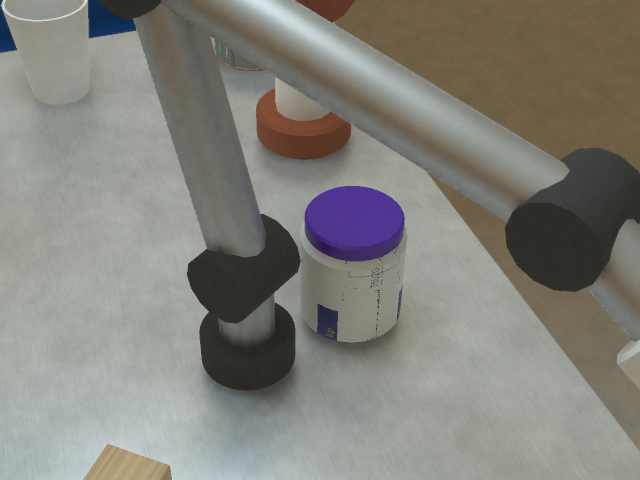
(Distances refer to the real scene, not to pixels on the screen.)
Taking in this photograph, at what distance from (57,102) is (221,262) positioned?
455 mm

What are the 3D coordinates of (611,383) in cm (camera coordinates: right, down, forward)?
(55.2, 27.2, 180.6)

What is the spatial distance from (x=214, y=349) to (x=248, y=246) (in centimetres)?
9.9

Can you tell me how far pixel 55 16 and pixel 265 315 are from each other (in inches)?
19.84

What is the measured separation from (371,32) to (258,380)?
2220 millimetres

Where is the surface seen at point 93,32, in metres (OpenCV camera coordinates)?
(-0.531, -0.487, 2.236)

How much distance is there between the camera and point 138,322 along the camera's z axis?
78.4 cm

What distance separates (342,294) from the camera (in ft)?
2.392

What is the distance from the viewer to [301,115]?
3.096ft

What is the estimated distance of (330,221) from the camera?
0.724 meters

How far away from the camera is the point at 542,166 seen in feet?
1.679

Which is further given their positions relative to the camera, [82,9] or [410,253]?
[82,9]

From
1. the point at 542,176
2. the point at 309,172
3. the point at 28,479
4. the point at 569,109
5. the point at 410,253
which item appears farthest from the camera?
the point at 569,109

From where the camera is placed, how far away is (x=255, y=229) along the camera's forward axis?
66.3 centimetres

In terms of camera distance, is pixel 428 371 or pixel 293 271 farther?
pixel 428 371

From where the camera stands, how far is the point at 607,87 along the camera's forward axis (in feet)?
8.538

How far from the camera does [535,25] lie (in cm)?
286.0
